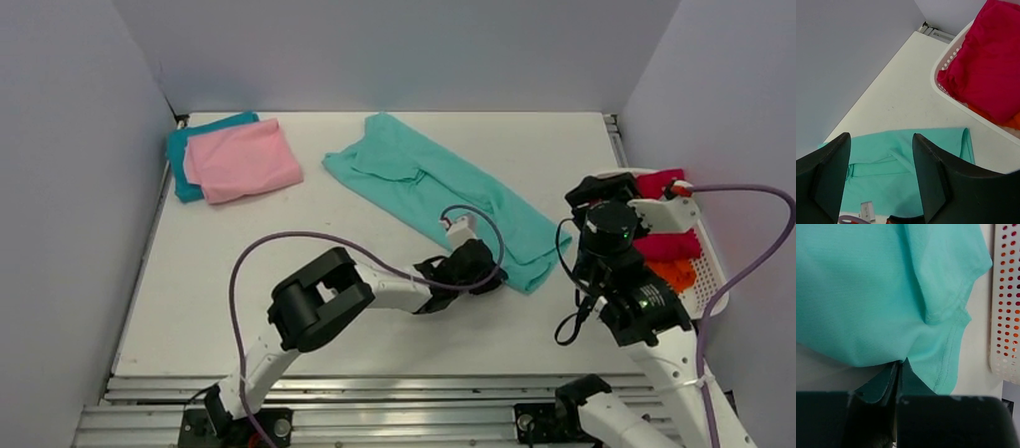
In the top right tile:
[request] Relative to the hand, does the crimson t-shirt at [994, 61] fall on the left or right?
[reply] Right.
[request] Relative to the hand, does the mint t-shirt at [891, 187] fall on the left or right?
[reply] Right.
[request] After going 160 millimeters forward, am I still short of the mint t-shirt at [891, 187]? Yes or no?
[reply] No.
